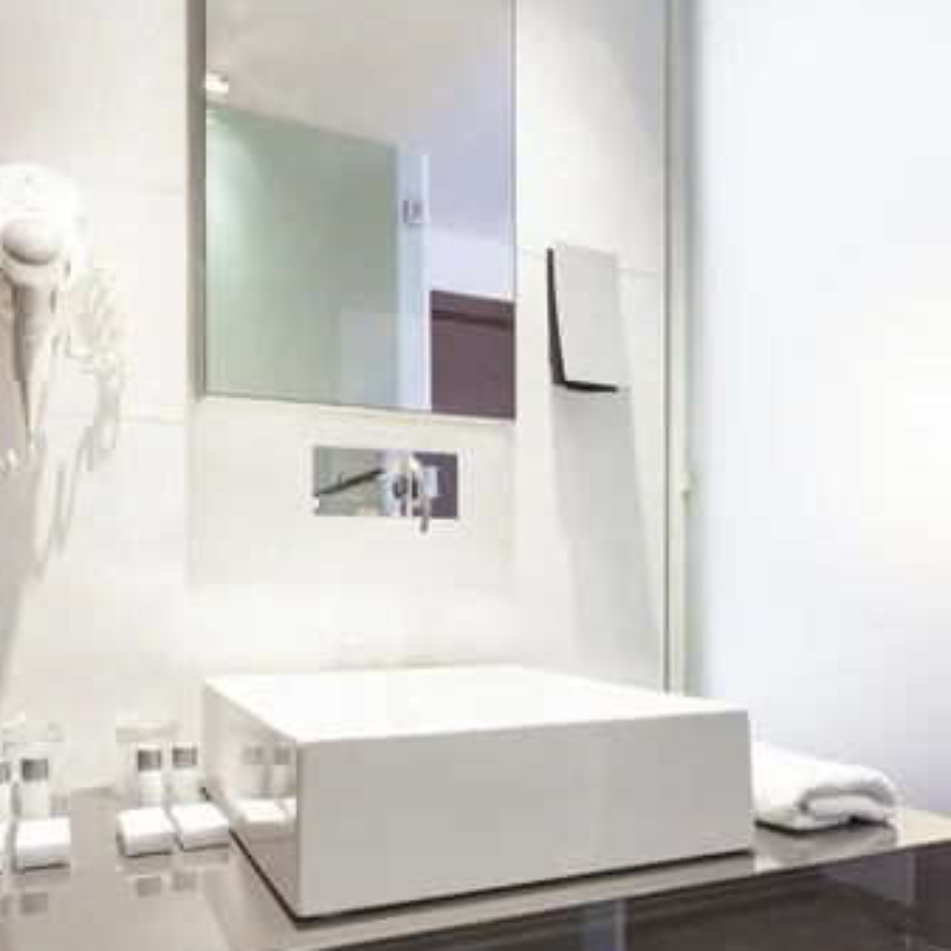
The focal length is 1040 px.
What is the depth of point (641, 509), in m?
1.679
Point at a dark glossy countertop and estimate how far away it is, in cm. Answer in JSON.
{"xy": [207, 918], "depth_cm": 88.9}
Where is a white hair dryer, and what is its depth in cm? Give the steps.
Location: (29, 297)
Endpoints: (1, 472), (43, 167)
Size in the image = sqrt((43 - 1)**2 + (472 - 167)**2) = 308 px
Actual size ~ 34.0 cm
Distance = focal length * actual size / size in the image = 1040 * 34.0 / 308 = 114.8 cm
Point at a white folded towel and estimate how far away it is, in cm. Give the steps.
Location: (816, 791)
Endpoints: (754, 780), (898, 802)
Size in the image = sqrt((898 - 754)**2 + (802 - 780)**2) = 146 px
Actual size ~ 15.9 cm
Distance = focal length * actual size / size in the image = 1040 * 15.9 / 146 = 113.3 cm
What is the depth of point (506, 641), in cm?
156.7
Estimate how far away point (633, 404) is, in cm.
166.8
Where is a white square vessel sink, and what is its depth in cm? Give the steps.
Location: (469, 780)
Endpoints: (210, 780), (746, 780)
Size in the image = 746 - 210 = 536 px
Actual size ~ 50.5 cm
Distance = focal length * actual size / size in the image = 1040 * 50.5 / 536 = 98.0 cm
